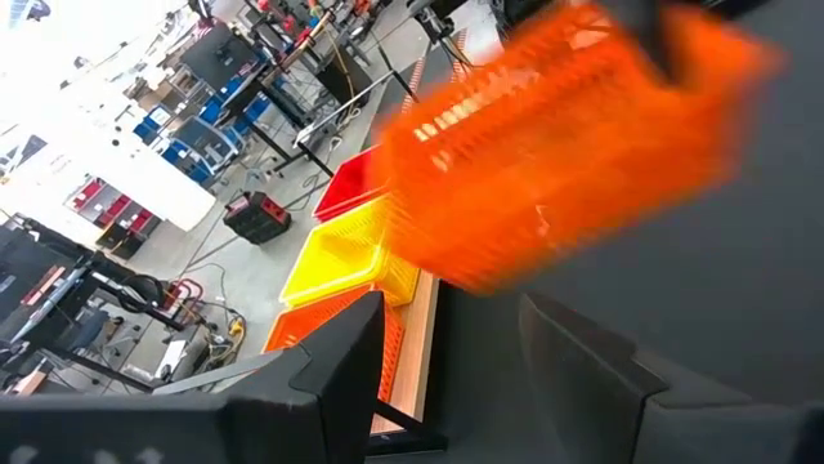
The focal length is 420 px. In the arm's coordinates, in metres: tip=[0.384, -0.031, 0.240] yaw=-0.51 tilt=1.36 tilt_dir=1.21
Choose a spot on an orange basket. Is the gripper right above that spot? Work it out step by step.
Orange basket: at (301, 320)
Spot straight below the gripper: below the picture
Gap right in the picture ~ -0.257 m
Gap up in the picture ~ 0.241 m
Picture right, in the arm's axes = (cos(yaw), sin(yaw)) = (cos(-0.51), sin(-0.51)) = (0.873, -0.488)
Picture up, in the arm's axes = (-sin(yaw), cos(yaw)) = (0.488, 0.873)
Move = gap right * picture right + gap up * picture up = -0.257 * (0.873, -0.488) + 0.241 * (0.488, 0.873) = (-0.107, 0.336) m
New position = tip + move = (0.384, -0.031) + (-0.107, 0.336) = (0.277, 0.305) m
Distance to move = sqrt((-0.107)**2 + 0.336**2) = 0.353 m
Lined up (within 0.02 m)? 0.353 >= 0.02, so no
